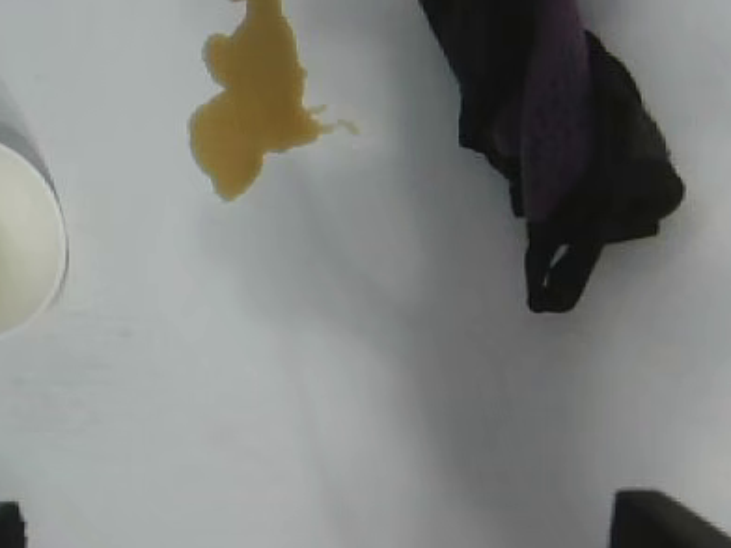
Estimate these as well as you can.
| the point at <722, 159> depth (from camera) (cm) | 27 |
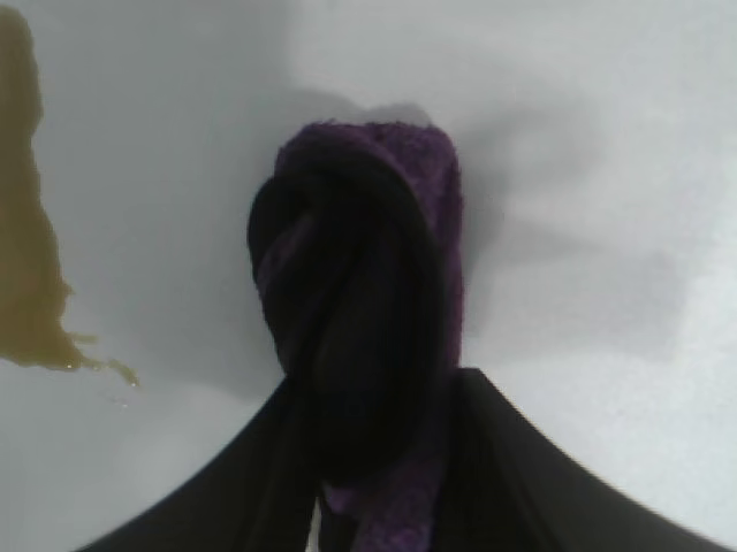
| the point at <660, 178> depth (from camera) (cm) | 13 |
